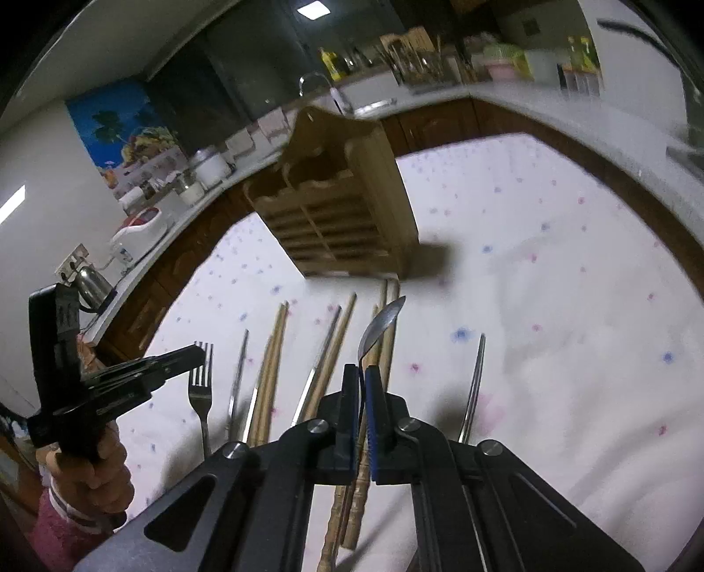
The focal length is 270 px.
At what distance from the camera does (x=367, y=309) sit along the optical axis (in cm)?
25.2

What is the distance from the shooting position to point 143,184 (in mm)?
1314

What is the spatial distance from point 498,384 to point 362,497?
0.112 m

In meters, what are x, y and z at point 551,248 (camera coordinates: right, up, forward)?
(0.180, 0.050, 0.202)

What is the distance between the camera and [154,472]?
19.9 cm

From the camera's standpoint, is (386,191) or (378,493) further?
(386,191)

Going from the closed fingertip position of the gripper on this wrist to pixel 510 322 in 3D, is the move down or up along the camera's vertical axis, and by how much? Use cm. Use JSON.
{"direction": "up", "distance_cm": 2.1}

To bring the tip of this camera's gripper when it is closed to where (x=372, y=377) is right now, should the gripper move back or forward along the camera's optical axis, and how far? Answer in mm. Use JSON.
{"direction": "back", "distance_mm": 22}

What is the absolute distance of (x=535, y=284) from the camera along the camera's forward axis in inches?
7.40

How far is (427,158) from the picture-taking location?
0.471 metres

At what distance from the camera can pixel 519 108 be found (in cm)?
45.4

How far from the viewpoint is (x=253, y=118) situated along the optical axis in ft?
5.321

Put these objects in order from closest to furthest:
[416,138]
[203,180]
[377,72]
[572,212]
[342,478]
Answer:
[342,478], [572,212], [416,138], [377,72], [203,180]

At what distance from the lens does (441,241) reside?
275 millimetres

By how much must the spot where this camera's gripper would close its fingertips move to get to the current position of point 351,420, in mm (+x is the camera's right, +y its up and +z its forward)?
(-3, -3, -46)

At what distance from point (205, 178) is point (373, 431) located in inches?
76.30

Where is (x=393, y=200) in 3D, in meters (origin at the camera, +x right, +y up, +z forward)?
(0.032, 0.091, 0.231)

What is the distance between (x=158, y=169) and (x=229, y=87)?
844 mm

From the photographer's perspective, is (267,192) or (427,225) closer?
(267,192)

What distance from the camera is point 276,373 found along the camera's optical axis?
24.0 cm

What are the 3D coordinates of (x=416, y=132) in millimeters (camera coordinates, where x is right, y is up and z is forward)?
(266, 771, 1035)

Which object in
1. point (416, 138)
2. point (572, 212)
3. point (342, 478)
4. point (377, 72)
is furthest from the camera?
point (377, 72)

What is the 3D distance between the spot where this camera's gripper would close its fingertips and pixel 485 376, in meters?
0.090

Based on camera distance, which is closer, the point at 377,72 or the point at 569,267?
the point at 569,267

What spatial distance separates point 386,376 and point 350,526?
0.111m

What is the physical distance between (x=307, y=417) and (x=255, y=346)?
120mm

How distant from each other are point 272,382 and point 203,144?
245.5 centimetres
